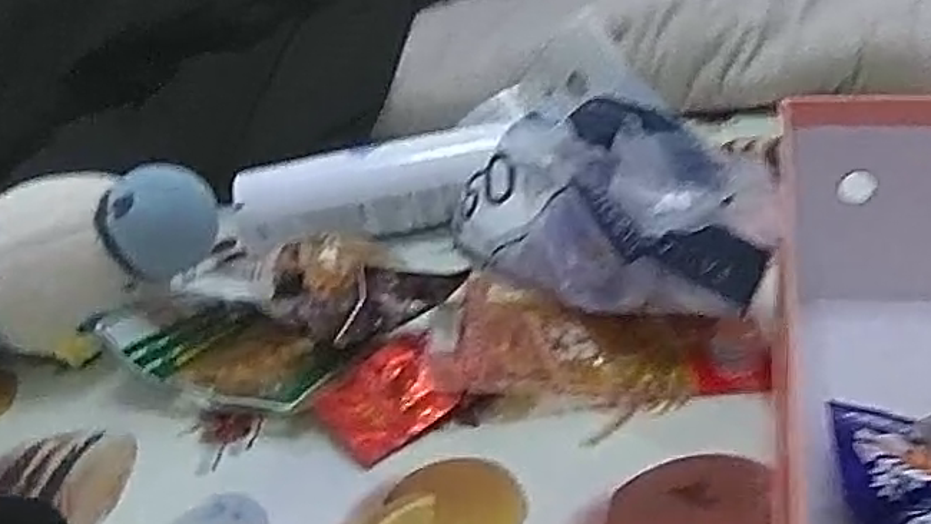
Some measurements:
<question>To move the view from the blue-and-white plush penguin @ (20, 275) over to the white tube @ (350, 189), should the frame pan right or left?</question>
<answer>right</answer>
<question>The arm must reach the red packet @ (386, 400), starting from the blue-and-white plush penguin @ (20, 275); which direction across the image is that, right or left?</question>
<answer>right</answer>
